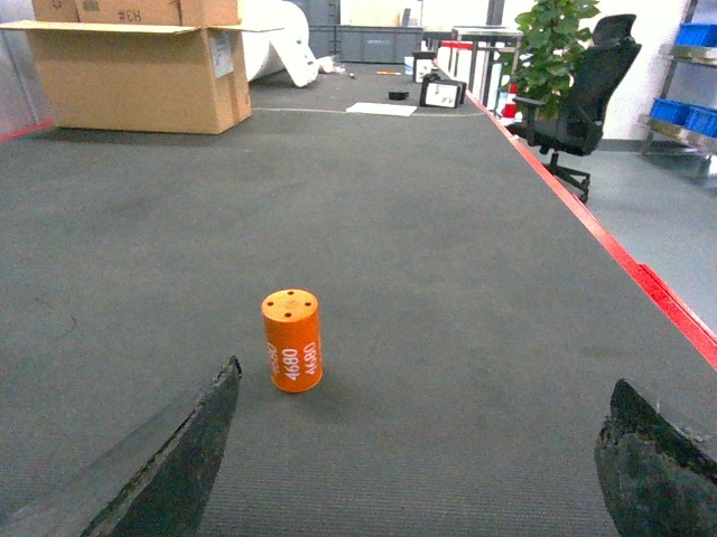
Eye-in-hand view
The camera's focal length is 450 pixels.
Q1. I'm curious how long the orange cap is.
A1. 91 millimeters

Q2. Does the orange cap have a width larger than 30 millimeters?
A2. yes

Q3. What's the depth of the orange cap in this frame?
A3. 363 millimeters

